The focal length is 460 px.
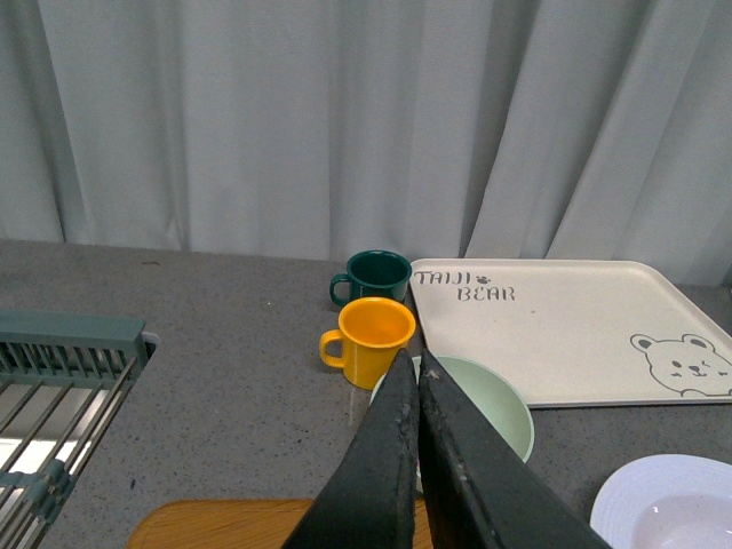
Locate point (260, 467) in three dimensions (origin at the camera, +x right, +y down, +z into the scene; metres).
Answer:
(-0.088, 0.156, 0.382)

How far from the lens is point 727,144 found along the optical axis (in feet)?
1.87

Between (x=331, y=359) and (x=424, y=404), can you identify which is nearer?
(x=424, y=404)

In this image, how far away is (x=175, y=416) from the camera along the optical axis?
42.4cm

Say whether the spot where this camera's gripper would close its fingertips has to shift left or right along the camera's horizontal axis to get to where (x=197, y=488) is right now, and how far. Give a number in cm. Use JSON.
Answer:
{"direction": "left", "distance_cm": 14.5}

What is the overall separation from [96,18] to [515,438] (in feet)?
2.00

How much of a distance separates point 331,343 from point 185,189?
316 mm

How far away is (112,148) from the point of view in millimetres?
582

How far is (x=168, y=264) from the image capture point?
0.65m

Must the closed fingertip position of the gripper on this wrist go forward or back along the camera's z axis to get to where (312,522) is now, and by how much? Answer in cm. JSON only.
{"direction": "back", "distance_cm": 4.4}

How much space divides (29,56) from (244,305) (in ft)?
1.29

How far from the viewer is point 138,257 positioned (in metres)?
0.66

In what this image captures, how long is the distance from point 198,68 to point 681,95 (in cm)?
57.6

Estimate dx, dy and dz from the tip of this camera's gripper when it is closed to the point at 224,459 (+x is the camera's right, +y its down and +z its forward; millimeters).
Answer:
(-130, 133, 286)

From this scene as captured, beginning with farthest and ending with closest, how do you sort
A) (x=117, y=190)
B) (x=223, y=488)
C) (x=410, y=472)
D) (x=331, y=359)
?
(x=117, y=190) → (x=331, y=359) → (x=223, y=488) → (x=410, y=472)

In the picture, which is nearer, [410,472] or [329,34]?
[410,472]

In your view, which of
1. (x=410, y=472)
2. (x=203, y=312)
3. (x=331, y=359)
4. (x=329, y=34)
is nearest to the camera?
(x=410, y=472)

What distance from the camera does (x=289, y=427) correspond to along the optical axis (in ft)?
1.37

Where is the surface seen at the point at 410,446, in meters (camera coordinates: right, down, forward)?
(0.007, 0.025, 0.070)

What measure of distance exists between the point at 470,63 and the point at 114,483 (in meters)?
0.55

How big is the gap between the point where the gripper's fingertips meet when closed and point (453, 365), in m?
0.34

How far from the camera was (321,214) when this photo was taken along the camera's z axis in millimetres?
634

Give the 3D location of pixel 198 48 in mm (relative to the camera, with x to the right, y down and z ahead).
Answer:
(-191, -266, 518)

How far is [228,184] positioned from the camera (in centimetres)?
61.3

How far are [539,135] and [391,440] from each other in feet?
1.90

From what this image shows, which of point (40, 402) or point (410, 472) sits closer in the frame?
point (410, 472)

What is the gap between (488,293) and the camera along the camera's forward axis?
0.62 m
